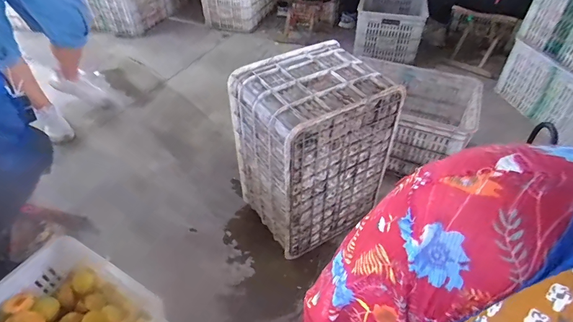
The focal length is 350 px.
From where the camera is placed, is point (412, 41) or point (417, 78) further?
point (412, 41)

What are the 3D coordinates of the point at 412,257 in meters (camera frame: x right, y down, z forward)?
(0.072, 0.055, 0.199)

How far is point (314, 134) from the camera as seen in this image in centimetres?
75.0

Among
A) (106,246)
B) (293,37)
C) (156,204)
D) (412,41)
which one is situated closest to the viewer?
(106,246)

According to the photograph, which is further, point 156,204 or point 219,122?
point 219,122

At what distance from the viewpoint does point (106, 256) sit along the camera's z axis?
107.8 centimetres

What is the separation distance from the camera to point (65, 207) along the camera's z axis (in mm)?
1101

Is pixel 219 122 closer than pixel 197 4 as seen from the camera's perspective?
Yes

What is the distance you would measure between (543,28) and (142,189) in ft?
5.620

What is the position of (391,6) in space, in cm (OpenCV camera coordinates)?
(68.6, -100.9, 227.2)

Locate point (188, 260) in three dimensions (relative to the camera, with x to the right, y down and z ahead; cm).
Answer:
(-30.1, 30.7, 107.5)

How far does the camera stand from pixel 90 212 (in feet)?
3.713

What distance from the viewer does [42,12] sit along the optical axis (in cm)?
127.4

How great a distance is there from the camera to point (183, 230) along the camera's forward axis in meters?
1.175

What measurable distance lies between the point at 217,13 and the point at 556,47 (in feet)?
6.094

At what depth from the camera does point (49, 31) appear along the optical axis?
1.320 meters

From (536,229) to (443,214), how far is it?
39 mm

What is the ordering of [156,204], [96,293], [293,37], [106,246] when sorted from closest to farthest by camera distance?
[96,293] → [106,246] → [156,204] → [293,37]

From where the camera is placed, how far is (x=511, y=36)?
1.807 metres

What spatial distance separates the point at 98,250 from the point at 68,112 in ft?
2.590

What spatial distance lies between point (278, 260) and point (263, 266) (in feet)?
0.157

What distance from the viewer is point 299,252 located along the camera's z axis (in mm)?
1049

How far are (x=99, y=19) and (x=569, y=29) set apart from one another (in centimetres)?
257.5
